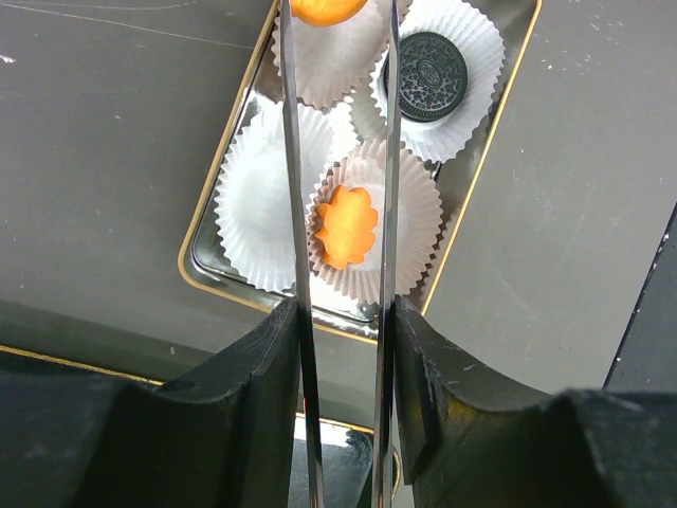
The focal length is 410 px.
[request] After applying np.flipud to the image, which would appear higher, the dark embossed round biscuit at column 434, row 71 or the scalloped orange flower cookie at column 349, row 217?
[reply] the scalloped orange flower cookie
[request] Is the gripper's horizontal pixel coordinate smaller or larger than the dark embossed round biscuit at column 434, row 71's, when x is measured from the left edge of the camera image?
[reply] smaller
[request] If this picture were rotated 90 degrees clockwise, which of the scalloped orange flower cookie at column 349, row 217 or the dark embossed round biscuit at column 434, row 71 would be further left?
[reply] the scalloped orange flower cookie
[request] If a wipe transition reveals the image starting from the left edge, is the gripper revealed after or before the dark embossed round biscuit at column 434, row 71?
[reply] before
